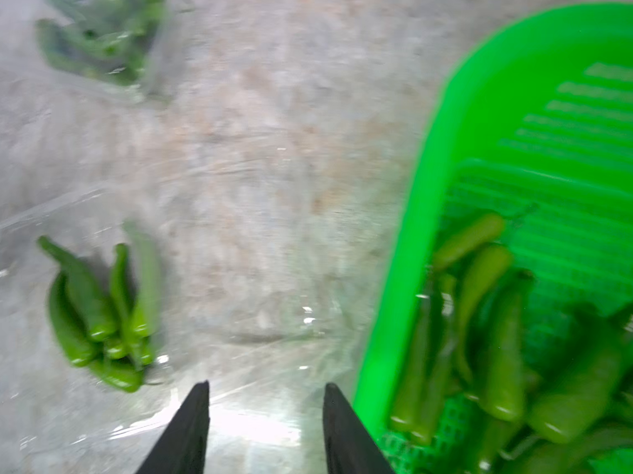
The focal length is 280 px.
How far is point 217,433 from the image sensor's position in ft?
0.22

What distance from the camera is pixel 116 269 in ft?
0.75

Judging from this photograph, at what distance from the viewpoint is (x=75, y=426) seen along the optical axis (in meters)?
0.23

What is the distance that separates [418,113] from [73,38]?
308 mm

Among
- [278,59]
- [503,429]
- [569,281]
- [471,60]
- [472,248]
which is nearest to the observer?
[471,60]

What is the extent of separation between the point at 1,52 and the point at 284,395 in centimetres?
44.9

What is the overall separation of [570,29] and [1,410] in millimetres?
508

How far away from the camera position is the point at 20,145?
0.25 meters

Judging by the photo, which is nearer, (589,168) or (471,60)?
(471,60)

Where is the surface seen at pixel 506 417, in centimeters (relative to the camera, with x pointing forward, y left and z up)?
(17.0, -10.2, -9.2)

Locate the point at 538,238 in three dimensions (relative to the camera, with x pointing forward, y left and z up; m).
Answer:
(0.238, -0.162, -0.001)

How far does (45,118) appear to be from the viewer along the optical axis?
253 mm

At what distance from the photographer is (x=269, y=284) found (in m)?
0.24

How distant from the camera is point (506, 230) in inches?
9.36

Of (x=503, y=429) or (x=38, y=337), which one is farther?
(x=38, y=337)

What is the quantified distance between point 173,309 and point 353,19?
295 mm

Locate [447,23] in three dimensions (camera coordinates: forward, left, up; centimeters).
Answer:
(26.1, -10.9, 17.1)

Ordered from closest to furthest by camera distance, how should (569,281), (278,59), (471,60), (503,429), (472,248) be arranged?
(471,60) < (503,429) < (472,248) < (569,281) < (278,59)

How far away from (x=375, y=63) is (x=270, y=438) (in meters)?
0.32

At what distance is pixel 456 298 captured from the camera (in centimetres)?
20.3

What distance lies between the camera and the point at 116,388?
218mm

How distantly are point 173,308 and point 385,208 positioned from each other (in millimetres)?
206

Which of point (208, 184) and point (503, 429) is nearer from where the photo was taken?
point (503, 429)
